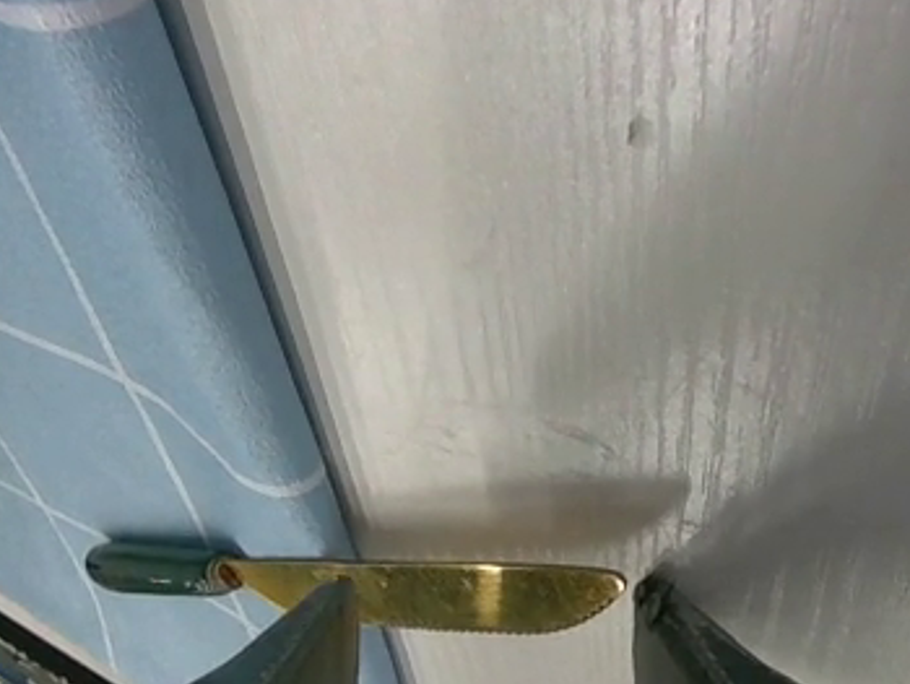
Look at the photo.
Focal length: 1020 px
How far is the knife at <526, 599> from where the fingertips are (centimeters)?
1.1 centimeters
